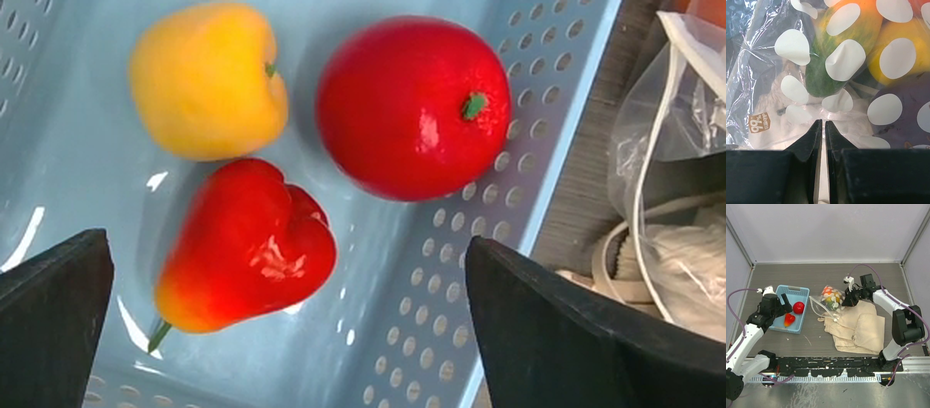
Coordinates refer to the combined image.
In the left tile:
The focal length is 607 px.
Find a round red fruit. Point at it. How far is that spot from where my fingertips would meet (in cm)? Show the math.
Where the fingertips would meet: pixel (287, 247), depth ~ 14.9 cm
Round red fruit: pixel (414, 108), depth ~ 22.5 cm
Forward = object depth - fingertip depth = 22.5 - 14.9 = 7.6 cm
Right of the fingertips ~ 4.6 cm
Down from the fingertips ~ -4.3 cm
Total distance = sqrt(forward**2 + right**2 + down**2) = sqrt(7.6**2 + 4.6**2 + (-4.3)**2) = 9.9 cm
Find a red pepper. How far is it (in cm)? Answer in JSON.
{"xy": [250, 247], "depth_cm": 22.4}
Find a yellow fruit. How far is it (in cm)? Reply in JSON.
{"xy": [209, 80], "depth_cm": 22.1}
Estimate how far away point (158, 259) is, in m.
0.27
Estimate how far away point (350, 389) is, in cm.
29.1
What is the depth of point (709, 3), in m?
0.28
